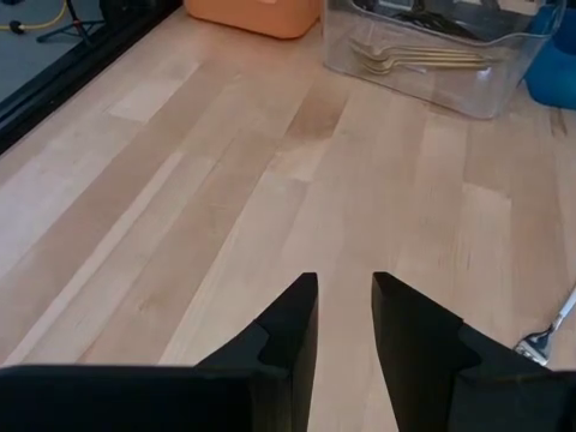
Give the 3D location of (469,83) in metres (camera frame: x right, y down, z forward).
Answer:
(0.202, -0.147, 0.420)

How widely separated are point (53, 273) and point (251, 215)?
0.159 meters

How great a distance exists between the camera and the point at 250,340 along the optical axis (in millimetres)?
67

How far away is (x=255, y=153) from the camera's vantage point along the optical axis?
392 millimetres

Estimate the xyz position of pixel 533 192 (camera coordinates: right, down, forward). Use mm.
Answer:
(242, -23, 369)

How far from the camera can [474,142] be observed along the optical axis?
16.22 inches

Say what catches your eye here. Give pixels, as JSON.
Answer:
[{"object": "clear bin", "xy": [436, 54]}]

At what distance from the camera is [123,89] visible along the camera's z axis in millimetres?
451

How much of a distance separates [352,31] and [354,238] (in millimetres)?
268

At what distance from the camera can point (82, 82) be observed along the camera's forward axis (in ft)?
1.478

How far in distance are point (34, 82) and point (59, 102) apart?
0.125 ft

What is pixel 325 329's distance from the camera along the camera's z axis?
28.1 cm

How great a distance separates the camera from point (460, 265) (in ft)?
1.036

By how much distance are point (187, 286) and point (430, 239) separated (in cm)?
20.5

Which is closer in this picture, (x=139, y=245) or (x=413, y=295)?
(x=413, y=295)

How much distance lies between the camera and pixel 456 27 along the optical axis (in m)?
0.536

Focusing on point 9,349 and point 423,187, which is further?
point 423,187

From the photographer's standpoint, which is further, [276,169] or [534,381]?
[276,169]
